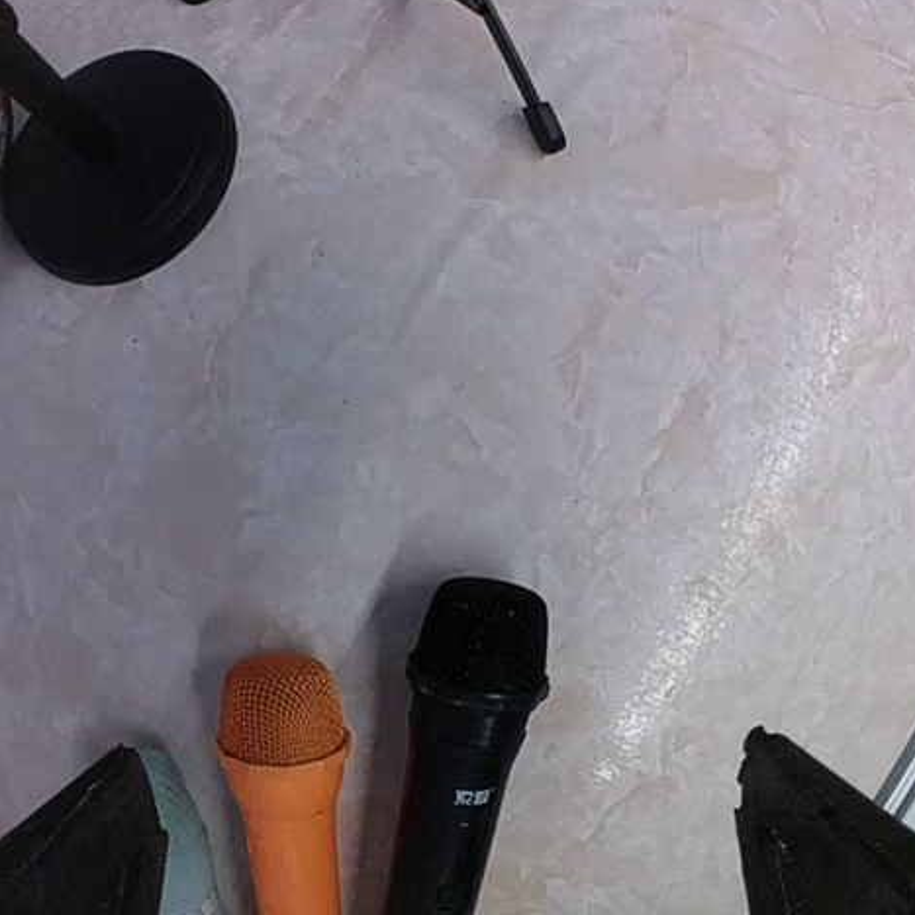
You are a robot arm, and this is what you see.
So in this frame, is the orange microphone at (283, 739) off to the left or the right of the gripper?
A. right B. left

B

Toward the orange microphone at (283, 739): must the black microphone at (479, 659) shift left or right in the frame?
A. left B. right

A

